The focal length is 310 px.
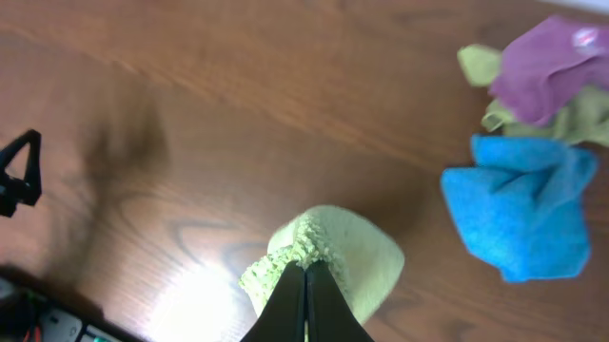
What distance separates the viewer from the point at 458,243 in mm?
432

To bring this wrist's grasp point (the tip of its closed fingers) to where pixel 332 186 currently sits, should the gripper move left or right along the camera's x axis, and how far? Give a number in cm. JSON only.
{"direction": "right", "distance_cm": 4.7}

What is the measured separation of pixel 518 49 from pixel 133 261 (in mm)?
668

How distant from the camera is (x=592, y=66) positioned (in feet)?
1.244

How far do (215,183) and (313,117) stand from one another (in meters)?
0.190

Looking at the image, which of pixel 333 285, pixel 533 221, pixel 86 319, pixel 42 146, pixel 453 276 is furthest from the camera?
pixel 42 146

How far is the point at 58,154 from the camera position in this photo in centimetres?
53.7

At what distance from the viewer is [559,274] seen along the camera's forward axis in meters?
0.402

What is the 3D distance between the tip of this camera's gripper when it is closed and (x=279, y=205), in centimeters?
38.1

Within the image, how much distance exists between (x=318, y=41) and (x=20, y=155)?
557 millimetres

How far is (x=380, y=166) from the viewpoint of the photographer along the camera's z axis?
0.470 metres

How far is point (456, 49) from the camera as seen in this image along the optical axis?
503 mm

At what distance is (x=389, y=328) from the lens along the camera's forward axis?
0.417m

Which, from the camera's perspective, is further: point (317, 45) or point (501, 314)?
point (317, 45)

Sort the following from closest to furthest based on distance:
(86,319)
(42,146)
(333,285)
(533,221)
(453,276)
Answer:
(333,285) → (533,221) → (453,276) → (86,319) → (42,146)

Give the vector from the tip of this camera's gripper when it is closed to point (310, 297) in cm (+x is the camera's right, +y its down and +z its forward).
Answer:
(0.2, -0.6, -2.5)

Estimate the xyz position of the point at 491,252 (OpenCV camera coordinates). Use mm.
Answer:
(243, 106, 392)

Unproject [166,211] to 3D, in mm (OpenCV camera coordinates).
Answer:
(-216, 67, 491)

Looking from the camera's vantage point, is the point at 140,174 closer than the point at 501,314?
No

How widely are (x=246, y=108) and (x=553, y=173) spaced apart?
1.447ft

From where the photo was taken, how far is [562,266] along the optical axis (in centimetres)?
40.2

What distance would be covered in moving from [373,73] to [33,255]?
0.631 metres

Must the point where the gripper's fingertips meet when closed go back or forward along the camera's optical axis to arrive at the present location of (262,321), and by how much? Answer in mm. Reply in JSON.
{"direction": "back", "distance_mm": 35}

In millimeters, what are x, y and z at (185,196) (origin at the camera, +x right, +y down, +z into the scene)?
(-187, 43, 494)

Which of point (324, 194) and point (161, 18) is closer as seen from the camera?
point (324, 194)

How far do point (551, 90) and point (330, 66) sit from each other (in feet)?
1.008

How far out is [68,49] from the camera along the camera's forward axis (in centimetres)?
58.9
